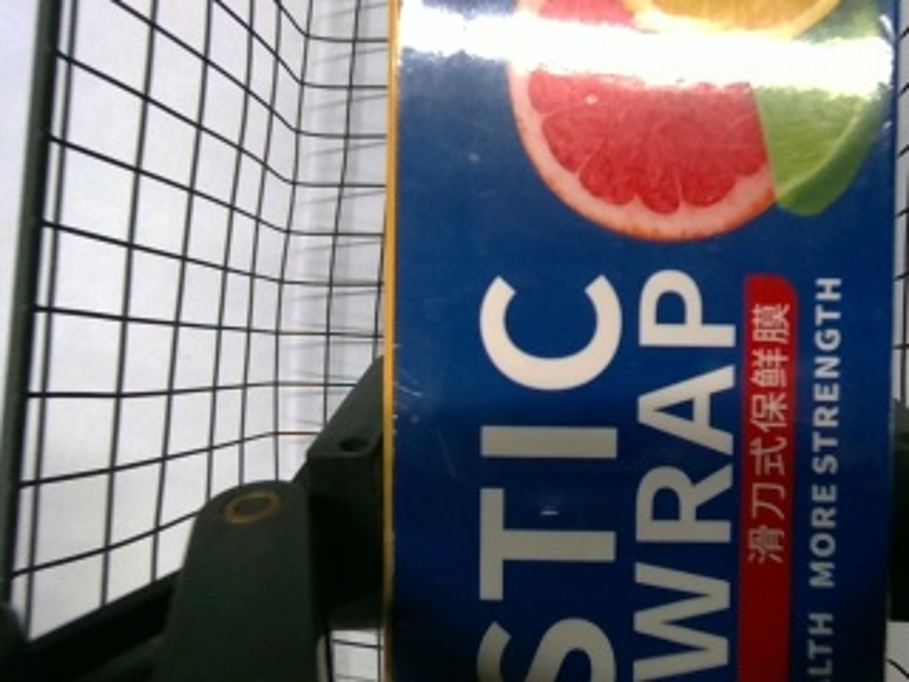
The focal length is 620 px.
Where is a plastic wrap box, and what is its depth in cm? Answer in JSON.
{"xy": [643, 370], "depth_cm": 5.5}
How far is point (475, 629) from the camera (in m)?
0.057
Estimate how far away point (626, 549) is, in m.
0.056
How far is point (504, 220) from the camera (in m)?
0.056
